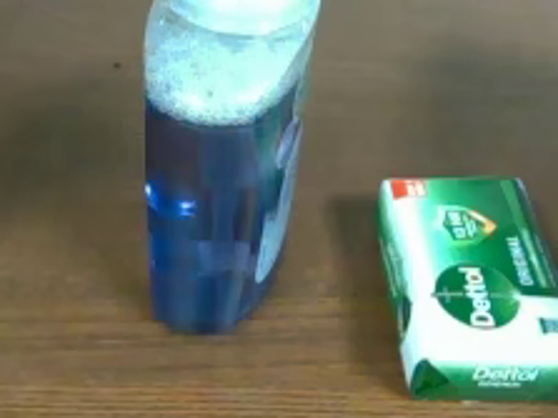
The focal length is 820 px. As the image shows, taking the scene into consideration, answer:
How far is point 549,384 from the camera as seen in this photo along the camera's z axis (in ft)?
0.856

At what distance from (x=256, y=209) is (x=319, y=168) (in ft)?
0.358

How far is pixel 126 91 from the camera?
38.5cm

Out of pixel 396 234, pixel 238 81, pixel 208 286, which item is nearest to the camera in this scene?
pixel 238 81

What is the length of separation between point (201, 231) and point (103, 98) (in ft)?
0.503

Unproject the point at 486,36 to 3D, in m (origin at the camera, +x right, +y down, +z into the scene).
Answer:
(0.109, -0.090, 0.447)

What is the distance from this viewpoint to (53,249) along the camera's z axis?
12.01 inches

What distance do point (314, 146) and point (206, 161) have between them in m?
0.141

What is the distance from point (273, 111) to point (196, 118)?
0.071ft

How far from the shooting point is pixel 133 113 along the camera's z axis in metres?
0.372

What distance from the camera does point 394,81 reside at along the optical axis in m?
0.408

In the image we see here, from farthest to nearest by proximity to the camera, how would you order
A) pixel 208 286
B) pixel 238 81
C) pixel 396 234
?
pixel 396 234, pixel 208 286, pixel 238 81

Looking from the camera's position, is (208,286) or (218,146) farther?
(208,286)

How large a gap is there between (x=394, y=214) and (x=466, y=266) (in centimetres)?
3.5

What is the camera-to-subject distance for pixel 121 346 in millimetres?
274

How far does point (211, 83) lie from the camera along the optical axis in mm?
218

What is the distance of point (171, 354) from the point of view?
0.898 ft

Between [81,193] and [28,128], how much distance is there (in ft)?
0.166

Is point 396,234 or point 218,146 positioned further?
point 396,234

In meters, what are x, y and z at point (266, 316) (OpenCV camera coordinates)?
(-0.005, 0.039, 0.290)

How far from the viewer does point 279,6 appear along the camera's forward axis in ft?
0.701

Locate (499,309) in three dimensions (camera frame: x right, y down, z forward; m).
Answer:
(0.071, 0.033, 0.265)
